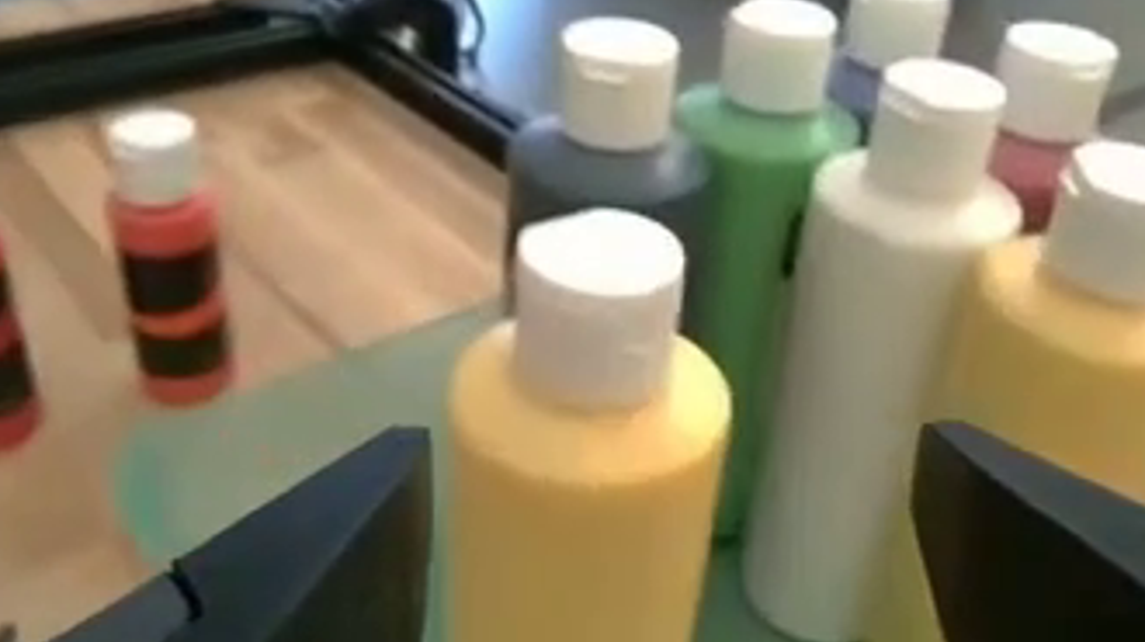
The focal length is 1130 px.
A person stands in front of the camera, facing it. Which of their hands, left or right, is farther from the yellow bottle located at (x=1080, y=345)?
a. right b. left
a
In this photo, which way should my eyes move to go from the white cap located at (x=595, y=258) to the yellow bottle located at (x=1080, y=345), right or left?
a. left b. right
b
